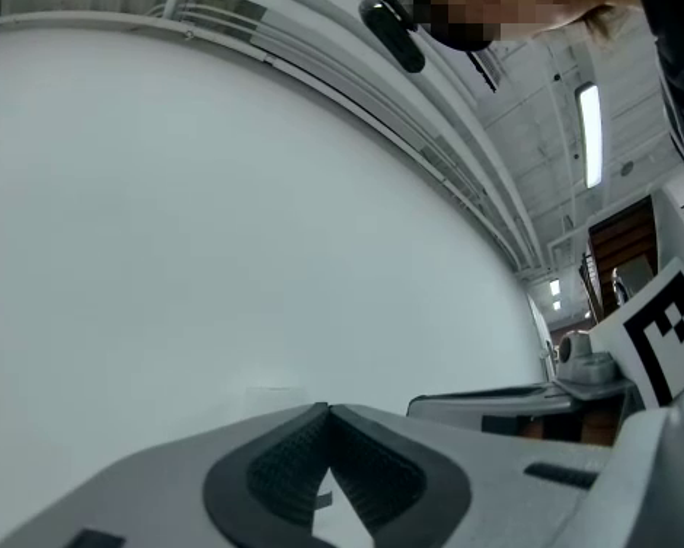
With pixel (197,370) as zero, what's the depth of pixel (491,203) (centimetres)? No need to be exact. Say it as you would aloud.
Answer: One hundred sixty centimetres
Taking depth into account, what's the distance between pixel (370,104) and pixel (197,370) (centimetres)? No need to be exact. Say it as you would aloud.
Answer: One hundred fifty-three centimetres
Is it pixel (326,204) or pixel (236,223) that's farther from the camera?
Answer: Pixel (326,204)
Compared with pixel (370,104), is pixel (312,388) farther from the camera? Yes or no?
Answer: No
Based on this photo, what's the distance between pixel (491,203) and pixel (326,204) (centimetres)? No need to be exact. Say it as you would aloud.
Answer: One hundred ninety-eight centimetres
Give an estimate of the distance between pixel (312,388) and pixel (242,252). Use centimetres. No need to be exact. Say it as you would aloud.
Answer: Twenty-eight centimetres
